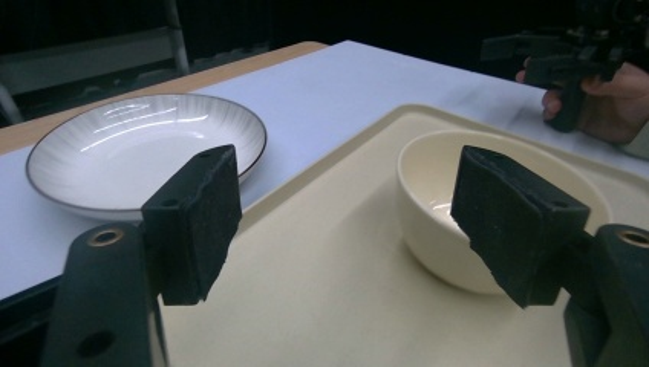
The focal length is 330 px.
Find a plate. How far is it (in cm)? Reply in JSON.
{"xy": [101, 162], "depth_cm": 28.7}
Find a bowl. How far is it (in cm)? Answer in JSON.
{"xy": [435, 240], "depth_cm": 19.2}
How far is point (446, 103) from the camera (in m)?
0.456
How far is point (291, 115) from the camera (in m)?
0.396
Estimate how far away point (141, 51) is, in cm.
157.2
